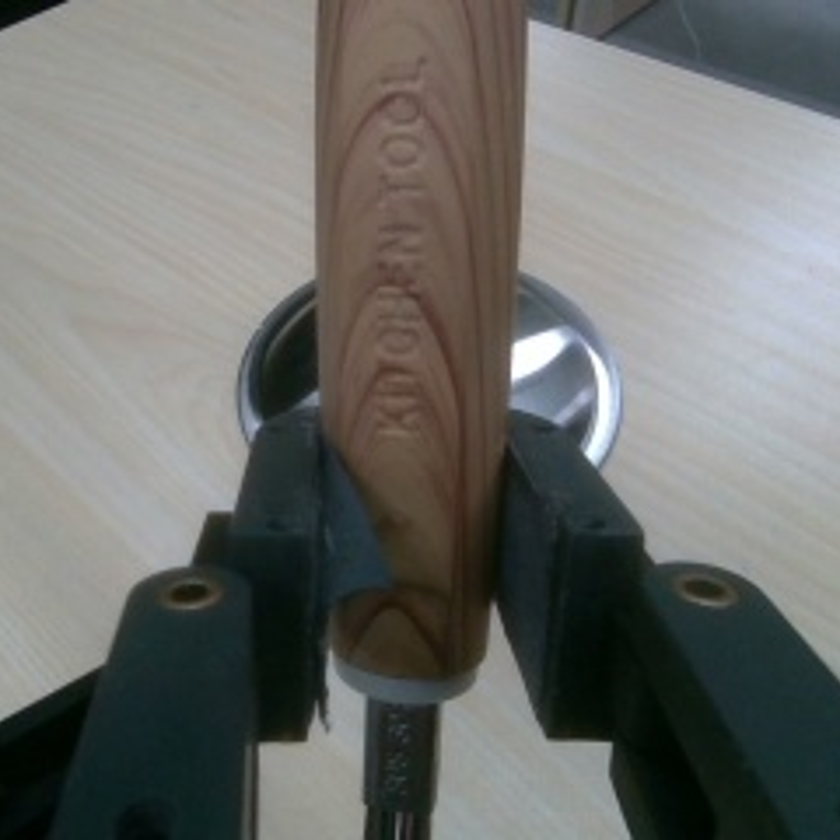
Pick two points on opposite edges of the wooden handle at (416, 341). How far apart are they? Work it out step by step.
Actual size ≈ 2.2 cm
Opposite edges: (320, 341), (509, 341)
Apparent size = 509 - 320 = 189 px
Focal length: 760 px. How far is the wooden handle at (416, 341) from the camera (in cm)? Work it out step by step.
Depth = focal length · actual size / apparent size = 760 · 2.2 / 189 = 8.8 cm
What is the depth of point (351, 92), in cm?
8.0
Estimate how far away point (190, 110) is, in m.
0.43
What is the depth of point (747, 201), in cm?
35.5
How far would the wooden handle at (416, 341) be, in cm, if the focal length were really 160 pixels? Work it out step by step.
Depth = focal length · actual size / apparent size = 160 · 2.2 / 189 = 1.9 cm
